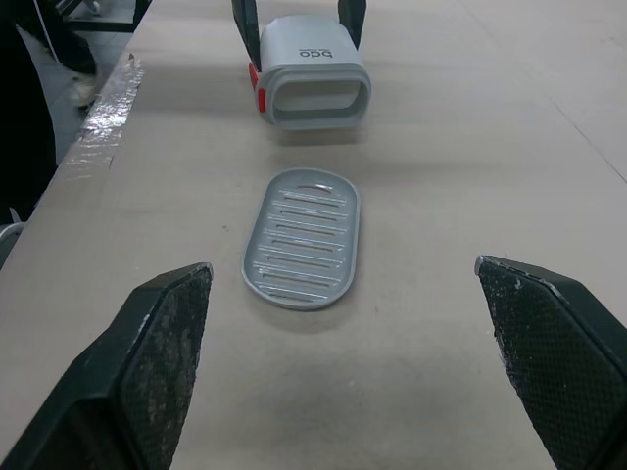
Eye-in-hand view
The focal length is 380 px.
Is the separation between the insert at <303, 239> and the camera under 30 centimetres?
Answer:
yep
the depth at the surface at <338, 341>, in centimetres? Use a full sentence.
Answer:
The depth of the surface at <338, 341> is 17.0 centimetres.
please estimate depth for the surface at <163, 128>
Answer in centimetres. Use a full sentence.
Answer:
The distance between the lens and the surface at <163, 128> is 26.4 centimetres.
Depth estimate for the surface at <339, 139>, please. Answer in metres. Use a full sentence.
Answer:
Measured from the camera, the surface at <339, 139> is 0.274 metres away.
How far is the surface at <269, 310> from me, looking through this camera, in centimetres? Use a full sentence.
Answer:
Looking through the camera, the surface at <269, 310> is about 17.6 centimetres away.
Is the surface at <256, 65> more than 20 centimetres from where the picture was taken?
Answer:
yep
